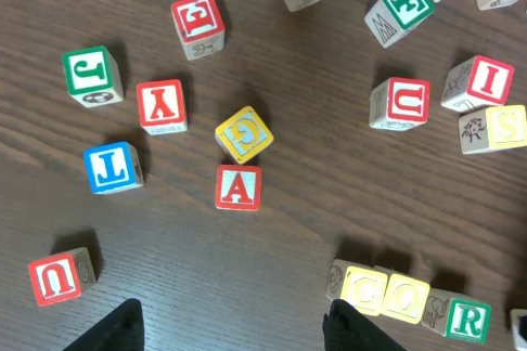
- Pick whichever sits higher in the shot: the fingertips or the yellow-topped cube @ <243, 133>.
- the yellow-topped cube @ <243, 133>
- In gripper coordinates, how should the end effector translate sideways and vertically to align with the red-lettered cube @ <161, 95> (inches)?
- left: 1.9in and up: 1.1in
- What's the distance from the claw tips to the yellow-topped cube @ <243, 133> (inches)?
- around 6.5in
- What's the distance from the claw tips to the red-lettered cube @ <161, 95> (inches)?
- around 7.1in
